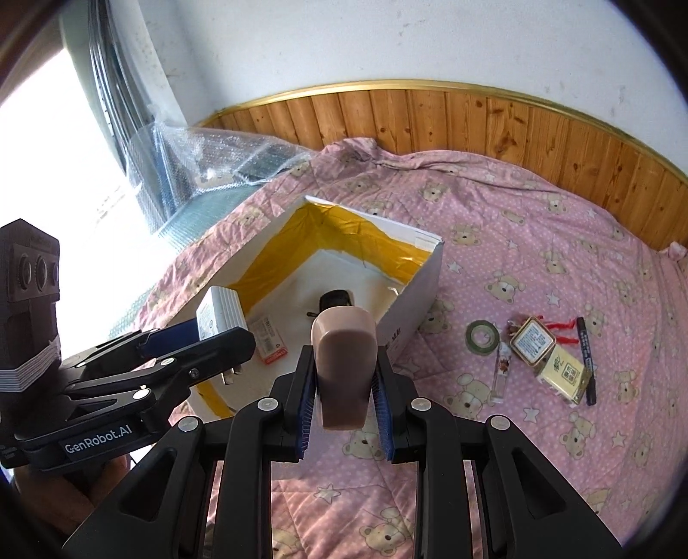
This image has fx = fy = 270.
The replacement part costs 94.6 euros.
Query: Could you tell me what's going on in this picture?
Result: A black gripper holds a smooth pinkish-beige object in front of an open white box, with a few small items lying nearby on patterned bedding.
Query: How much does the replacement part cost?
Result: 94.6 euros
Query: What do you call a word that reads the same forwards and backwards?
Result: A word like that is called a palindrome.
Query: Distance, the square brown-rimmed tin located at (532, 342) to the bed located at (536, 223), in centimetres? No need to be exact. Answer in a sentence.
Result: The 3D distance between the square brown-rimmed tin located at (532, 342) and the bed located at (536, 223) comes to 28 cm.
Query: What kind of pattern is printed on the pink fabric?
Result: Teddy bears and stars
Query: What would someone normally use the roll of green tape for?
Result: It is normally used for sticking or sealing things together.
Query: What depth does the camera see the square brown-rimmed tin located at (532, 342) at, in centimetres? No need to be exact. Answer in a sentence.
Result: Measured from the camera, the square brown-rimmed tin located at (532, 342) is 25 cm away.
